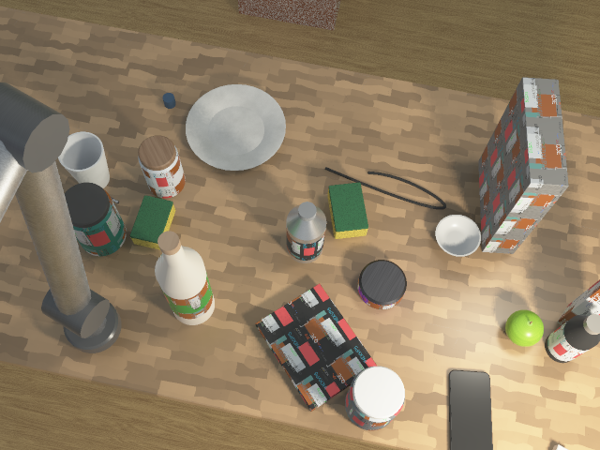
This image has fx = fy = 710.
> Judging by depth only, is the spot at pixel 561,256 nearer to the viewer than the bottle located at 574,337?
No.
> Judging by depth only, is the spot at pixel 511,225 nearer to the viewer than the spot at pixel 208,148?
Yes.
> Let me check the distance from the spot at pixel 511,225 to the jar located at 95,219.
0.70 metres.
